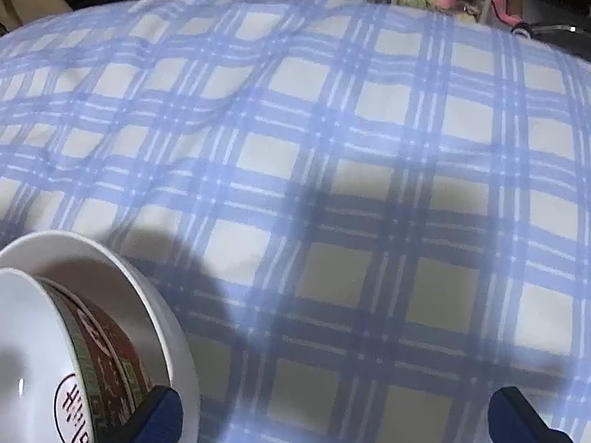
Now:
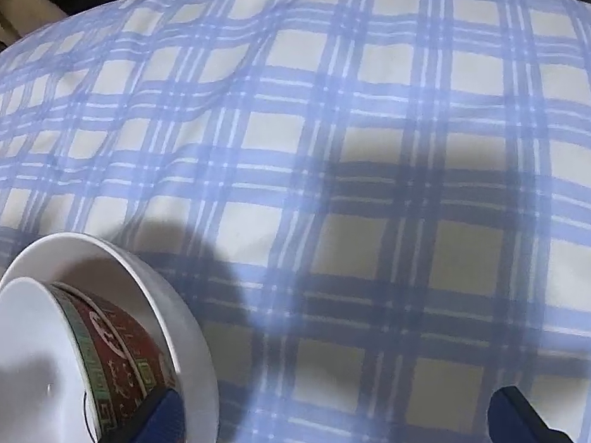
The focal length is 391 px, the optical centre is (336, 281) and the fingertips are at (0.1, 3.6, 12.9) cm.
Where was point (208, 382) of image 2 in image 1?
[193, 390]
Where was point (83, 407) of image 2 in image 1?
[53, 406]
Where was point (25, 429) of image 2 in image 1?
out of view
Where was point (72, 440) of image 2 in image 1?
[40, 438]
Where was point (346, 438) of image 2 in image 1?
out of view
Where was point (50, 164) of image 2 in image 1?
[43, 158]
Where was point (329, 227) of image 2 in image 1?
[314, 254]
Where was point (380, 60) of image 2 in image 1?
[377, 98]
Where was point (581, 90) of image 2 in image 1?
[564, 144]
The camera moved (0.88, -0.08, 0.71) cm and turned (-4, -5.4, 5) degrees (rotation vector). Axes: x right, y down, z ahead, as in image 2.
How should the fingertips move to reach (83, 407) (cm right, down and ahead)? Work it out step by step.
In image 1: (53, 406)
Lens distortion: too large to triangulate
Depth by eye ≈ 16.0 cm
Right of the camera ≈ -12.8 cm
Down from the camera ≈ 6.4 cm
From the fingertips = (right, down, depth) − fingertips = (-12.8, 6.4, 16.0) − (0.1, 3.6, 12.9) = (-12.9, 2.8, 3.1) cm
Between the fingers? no
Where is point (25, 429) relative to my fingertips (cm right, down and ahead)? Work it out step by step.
In image 1: out of view, so can't triangulate
Depth by eye ≈ 14.0 cm
Right of the camera ≈ -15.7 cm
Down from the camera ≈ 7.5 cm
From the fingertips = (right, down, depth) − fingertips = (-15.7, 7.5, 14.0) − (0.1, 3.6, 12.9) = (-15.8, 3.9, 1.1) cm
Between the fingers? no
